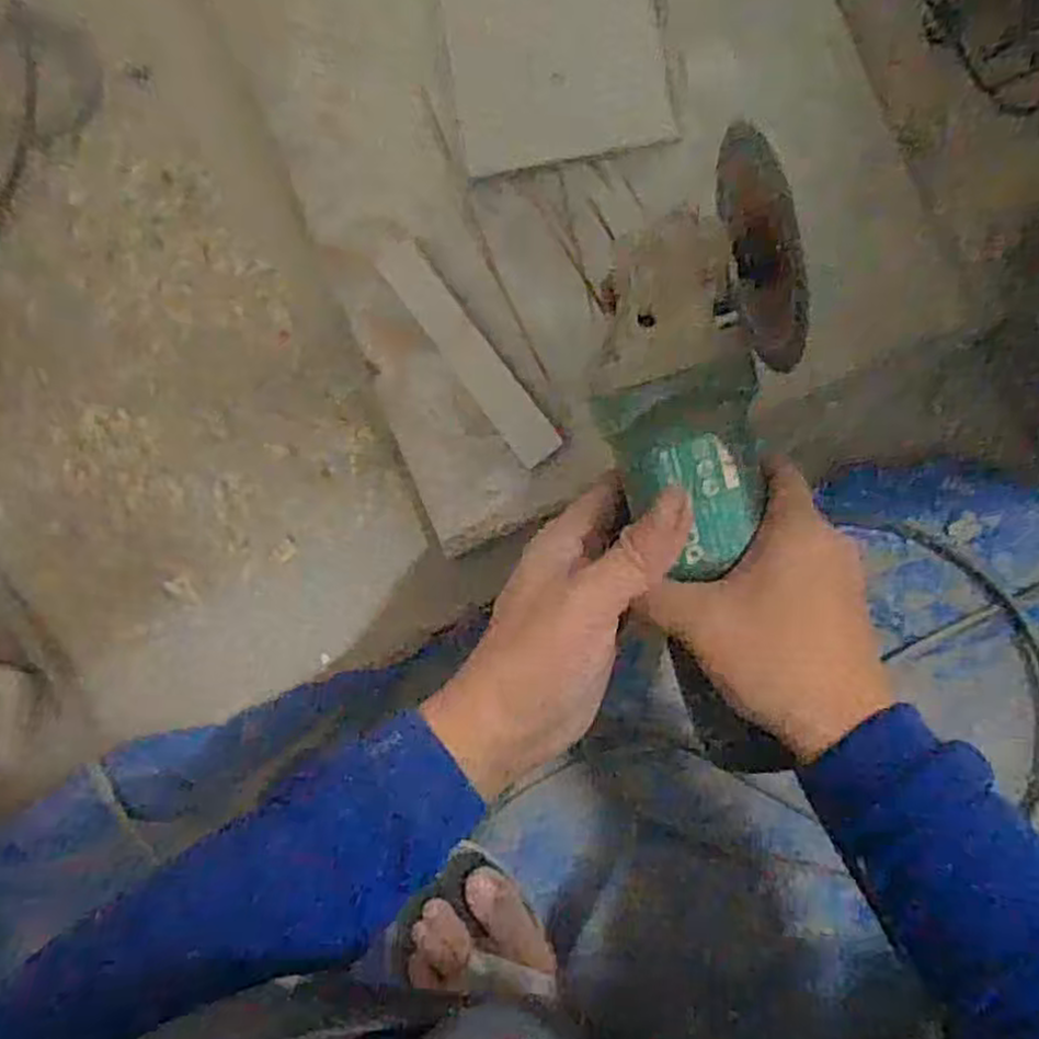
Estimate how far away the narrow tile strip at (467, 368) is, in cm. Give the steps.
Opposite edges: (382, 242), (547, 459)
Real size ≈ 16.0 cm
Size in pixels = √((547 - 382)² + (459 - 242)²) = 273 px
Focal length ≈ 820 px
Depth = focal length × real size / size in pixels = 820 × 16.0 / 273 = 48.1 cm
